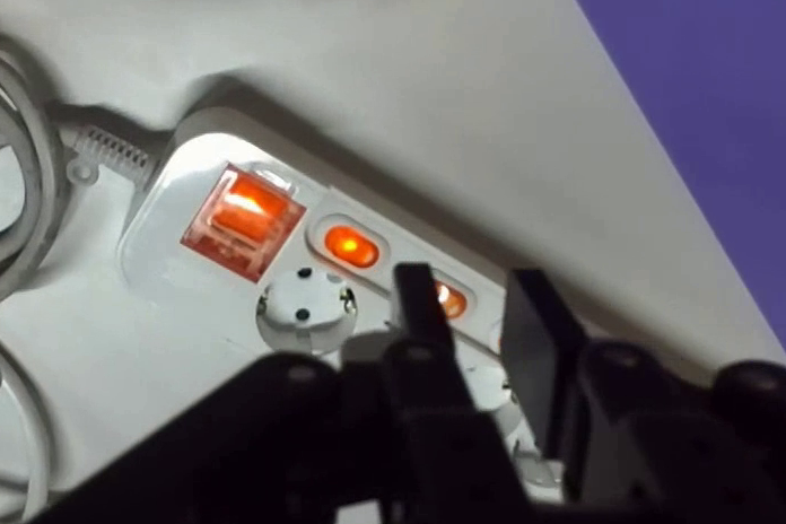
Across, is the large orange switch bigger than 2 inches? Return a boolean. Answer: False
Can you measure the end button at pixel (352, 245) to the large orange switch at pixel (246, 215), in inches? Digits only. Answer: 1.6
